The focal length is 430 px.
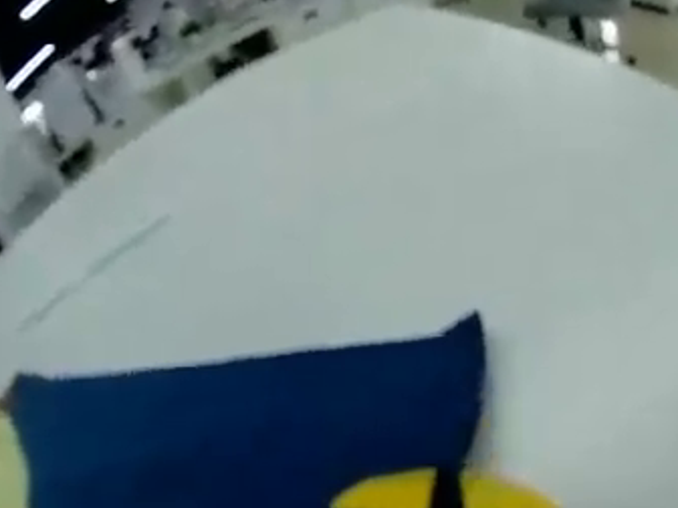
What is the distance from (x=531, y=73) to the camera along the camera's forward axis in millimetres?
333

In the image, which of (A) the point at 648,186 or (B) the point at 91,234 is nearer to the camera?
(A) the point at 648,186

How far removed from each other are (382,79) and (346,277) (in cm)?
31.2

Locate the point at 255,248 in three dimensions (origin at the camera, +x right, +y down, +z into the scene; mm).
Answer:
(-59, -4, 294)

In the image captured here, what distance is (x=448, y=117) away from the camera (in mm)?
321

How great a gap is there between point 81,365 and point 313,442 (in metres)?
0.252

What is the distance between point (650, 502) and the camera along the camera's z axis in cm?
8.9

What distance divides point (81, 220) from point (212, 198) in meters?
0.391

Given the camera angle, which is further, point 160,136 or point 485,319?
point 160,136

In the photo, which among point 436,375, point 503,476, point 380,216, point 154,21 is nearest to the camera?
point 503,476

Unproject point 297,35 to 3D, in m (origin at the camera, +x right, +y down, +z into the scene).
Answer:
(-0.271, -1.144, 2.028)

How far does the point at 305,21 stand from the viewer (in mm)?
1990

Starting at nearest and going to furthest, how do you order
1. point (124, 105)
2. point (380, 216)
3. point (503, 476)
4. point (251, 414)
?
point (503, 476)
point (251, 414)
point (380, 216)
point (124, 105)

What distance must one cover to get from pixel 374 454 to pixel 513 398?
56mm

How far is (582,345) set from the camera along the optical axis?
0.142 meters

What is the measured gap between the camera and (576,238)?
0.591 ft

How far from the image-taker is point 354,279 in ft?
0.745

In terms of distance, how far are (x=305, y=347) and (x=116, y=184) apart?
2.049ft

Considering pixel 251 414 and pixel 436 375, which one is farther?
pixel 251 414

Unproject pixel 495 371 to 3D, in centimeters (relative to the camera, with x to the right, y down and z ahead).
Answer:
(6.0, 4.6, 15.2)

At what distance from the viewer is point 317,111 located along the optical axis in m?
0.453

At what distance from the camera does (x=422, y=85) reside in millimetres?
396

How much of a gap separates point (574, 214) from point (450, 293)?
78 millimetres
